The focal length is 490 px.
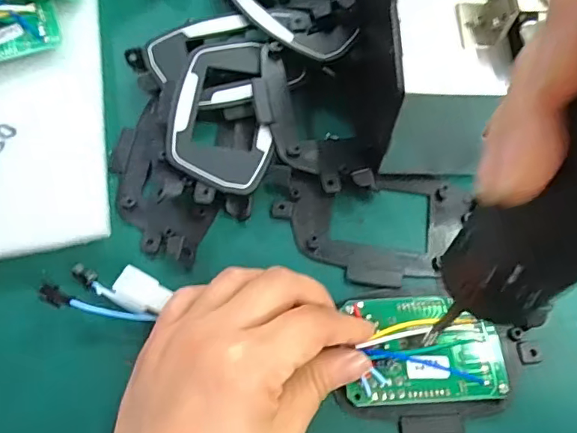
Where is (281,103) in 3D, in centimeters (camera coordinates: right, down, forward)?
(-0.4, -6.6, 28.8)

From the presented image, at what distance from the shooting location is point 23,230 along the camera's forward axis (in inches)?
10.74

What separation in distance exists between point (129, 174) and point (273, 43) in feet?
0.378

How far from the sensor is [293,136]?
0.282m

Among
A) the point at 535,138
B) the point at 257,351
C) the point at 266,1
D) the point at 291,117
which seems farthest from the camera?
the point at 266,1

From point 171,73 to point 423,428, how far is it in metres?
0.239

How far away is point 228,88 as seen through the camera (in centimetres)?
29.9

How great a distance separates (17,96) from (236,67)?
0.132m

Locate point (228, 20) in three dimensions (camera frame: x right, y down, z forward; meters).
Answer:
(-0.038, -0.123, 0.311)

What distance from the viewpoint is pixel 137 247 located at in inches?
10.53

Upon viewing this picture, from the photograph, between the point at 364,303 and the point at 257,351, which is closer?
the point at 257,351

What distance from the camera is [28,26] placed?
310 millimetres

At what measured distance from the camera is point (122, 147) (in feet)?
0.957

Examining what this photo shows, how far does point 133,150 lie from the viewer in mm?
290

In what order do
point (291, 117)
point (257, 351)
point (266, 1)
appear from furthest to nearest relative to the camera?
point (266, 1) → point (291, 117) → point (257, 351)

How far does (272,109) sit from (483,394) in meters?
0.185

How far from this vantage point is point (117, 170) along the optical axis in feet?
0.940

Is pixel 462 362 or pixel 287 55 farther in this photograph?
pixel 287 55

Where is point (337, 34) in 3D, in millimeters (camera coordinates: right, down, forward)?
(30, -112, 306)

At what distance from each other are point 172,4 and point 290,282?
9.04 inches

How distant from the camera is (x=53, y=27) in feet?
1.032

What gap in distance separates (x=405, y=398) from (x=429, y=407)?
1.2 centimetres

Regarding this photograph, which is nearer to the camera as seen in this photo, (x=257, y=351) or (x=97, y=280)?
(x=257, y=351)
